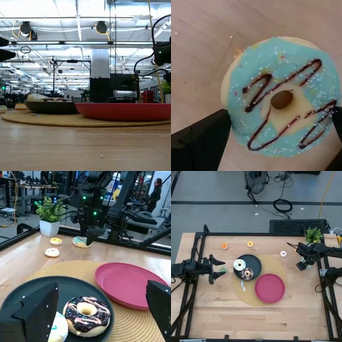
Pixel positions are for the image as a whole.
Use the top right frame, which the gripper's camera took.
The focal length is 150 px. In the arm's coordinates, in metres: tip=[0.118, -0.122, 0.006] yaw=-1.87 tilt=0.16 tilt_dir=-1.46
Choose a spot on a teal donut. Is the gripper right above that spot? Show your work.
Teal donut: pixel (281, 101)
Going straight down, the gripper lands at: (283, 112)
Offset right in the picture ~ -0.001 m
Offset up in the picture ~ 0.007 m
Picture right, in the arm's axes = (cos(yaw), sin(yaw)) = (cos(-1.87), sin(-1.87)) = (-0.295, -0.956)
Picture up, in the arm's axes = (-sin(yaw), cos(yaw)) = (0.956, -0.295)
Move = offset right * picture right + offset up * picture up = -0.001 * (-0.295, -0.956) + 0.007 * (0.956, -0.295) = (0.007, -0.001) m
Goal = tip + move = (0.118, -0.122) + (0.007, -0.001) = (0.125, -0.123) m
Length of the move = sqrt(0.007**2 + (-0.001)**2) = 0.007 m
Lined up (within 0.02 m)? 0.007 < 0.02, so yes
